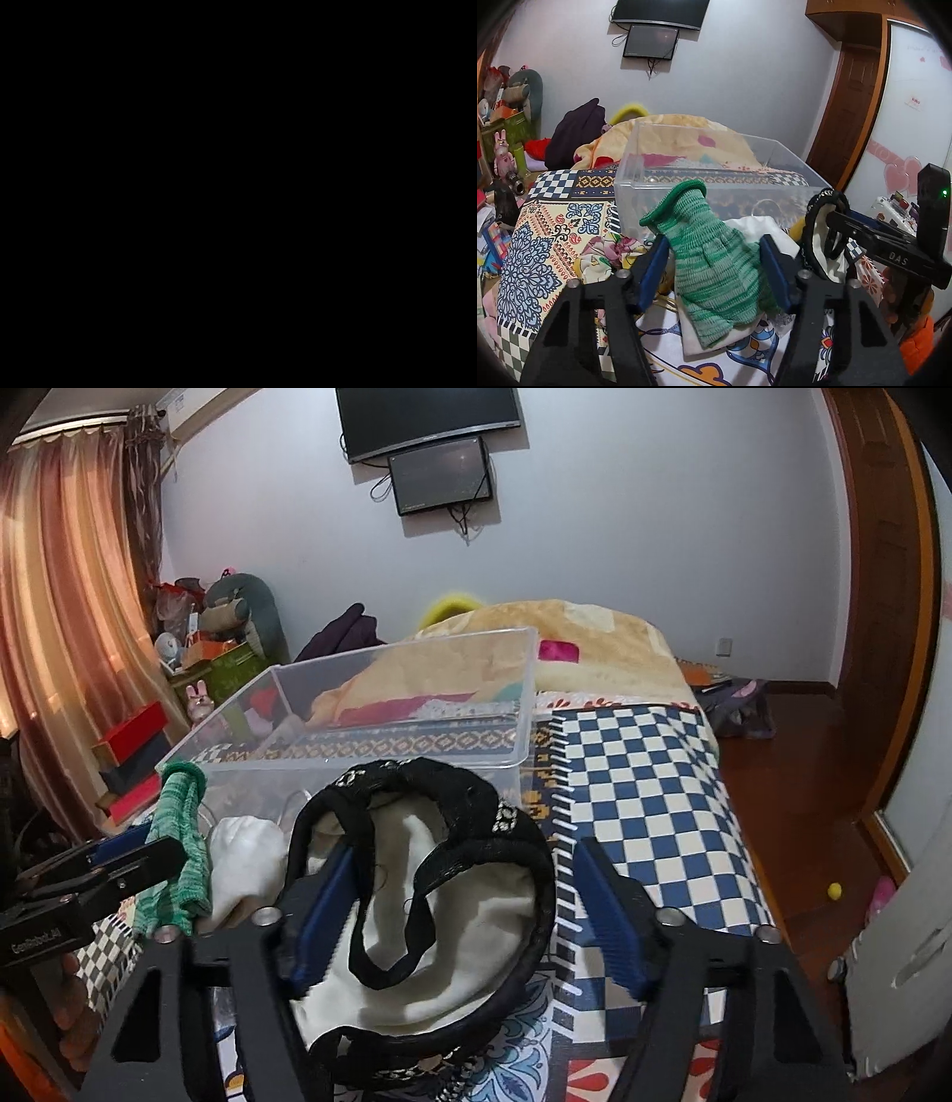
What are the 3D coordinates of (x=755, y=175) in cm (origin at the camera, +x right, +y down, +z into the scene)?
(7.9, -3.2, 35.1)

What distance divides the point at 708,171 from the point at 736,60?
1.56 metres

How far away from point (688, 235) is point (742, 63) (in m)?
1.78

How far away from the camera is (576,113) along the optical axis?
25.57 inches

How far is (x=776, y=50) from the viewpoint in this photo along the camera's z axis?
136.0cm

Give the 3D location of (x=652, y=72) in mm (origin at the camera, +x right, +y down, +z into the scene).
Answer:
(-512, -976, 1204)

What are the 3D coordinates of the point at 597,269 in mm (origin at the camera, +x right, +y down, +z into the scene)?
(-97, 64, 118)

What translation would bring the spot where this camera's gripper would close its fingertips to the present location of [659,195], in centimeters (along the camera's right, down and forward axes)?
(-4.4, -3.2, 1.1)

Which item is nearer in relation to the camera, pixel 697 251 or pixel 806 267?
pixel 697 251

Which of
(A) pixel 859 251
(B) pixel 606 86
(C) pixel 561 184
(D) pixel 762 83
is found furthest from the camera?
(D) pixel 762 83

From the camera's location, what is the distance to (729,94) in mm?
1541

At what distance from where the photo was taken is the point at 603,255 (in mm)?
130

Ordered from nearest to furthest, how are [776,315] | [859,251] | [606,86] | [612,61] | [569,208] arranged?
[776,315]
[569,208]
[859,251]
[612,61]
[606,86]

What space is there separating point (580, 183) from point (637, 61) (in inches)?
56.01

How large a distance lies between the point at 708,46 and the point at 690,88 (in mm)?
431

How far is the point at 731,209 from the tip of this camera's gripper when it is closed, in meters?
0.05

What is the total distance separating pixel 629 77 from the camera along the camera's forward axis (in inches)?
45.50

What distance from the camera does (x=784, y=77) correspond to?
1577 mm

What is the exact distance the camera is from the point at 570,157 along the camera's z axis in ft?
1.83

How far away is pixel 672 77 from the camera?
1.28 metres

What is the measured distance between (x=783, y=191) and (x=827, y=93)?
98.23 inches

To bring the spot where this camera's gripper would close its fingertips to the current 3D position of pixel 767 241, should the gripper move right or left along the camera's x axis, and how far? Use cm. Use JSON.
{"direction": "right", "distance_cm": 3.1}

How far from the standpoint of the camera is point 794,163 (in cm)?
28.8

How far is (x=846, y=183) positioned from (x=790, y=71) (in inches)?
51.61

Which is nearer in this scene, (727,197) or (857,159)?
(727,197)

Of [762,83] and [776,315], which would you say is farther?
[762,83]

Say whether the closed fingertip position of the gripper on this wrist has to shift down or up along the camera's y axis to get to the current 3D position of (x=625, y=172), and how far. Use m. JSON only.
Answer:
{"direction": "up", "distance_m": 0.051}
